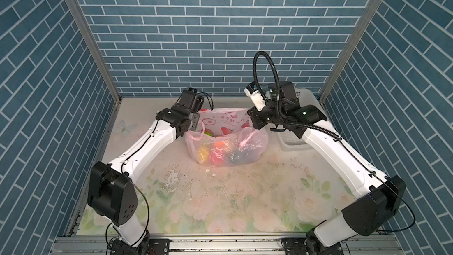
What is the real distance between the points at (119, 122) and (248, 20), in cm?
81.3
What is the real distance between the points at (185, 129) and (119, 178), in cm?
23.9
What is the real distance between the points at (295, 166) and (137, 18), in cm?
95.3
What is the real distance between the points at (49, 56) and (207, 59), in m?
0.640
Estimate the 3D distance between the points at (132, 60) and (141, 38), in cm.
14.0
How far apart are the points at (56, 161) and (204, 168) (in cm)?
56.3
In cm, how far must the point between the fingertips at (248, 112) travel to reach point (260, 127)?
10.9
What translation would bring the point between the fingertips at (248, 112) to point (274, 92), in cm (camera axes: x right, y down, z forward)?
4.0, -5.2, -19.6
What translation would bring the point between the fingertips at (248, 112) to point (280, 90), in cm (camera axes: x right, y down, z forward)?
5.2, -5.6, -21.4
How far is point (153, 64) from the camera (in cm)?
111.2
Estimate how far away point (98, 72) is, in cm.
108.6
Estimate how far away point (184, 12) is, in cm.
90.2
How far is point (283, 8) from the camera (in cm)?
89.6
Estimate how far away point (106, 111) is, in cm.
117.3
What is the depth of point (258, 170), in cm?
95.9
